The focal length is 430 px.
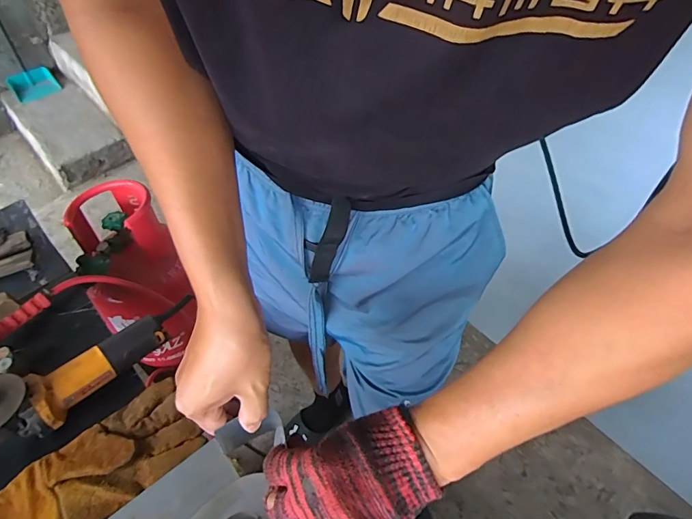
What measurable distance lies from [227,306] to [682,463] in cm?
126.6

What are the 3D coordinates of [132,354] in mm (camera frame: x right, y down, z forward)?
(-323, 143, 624)

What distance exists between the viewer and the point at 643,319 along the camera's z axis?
264mm

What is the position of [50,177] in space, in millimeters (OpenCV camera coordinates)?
(-1661, -458, 2273)

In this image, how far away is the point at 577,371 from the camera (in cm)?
28.6

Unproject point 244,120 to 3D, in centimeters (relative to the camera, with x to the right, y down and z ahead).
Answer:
(-7.1, -9.7, 29.4)

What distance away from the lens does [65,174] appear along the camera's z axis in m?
1.917

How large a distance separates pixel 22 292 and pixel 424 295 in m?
0.738

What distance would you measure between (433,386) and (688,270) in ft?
1.199

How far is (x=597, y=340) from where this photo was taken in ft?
0.917

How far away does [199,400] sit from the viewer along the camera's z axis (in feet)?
1.062

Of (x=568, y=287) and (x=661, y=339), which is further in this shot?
(x=568, y=287)

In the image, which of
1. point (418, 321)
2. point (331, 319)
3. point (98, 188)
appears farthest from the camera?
point (98, 188)

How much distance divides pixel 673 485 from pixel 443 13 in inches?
51.38

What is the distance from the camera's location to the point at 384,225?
18.63 inches

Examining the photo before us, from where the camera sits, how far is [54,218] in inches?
72.86

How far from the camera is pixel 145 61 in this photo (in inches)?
11.29

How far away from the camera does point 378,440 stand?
325 millimetres

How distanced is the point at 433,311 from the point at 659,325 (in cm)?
27.4

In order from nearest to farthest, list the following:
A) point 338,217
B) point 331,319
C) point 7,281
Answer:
point 338,217
point 331,319
point 7,281

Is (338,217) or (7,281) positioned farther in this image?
(7,281)

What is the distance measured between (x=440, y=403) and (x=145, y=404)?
1.490 feet
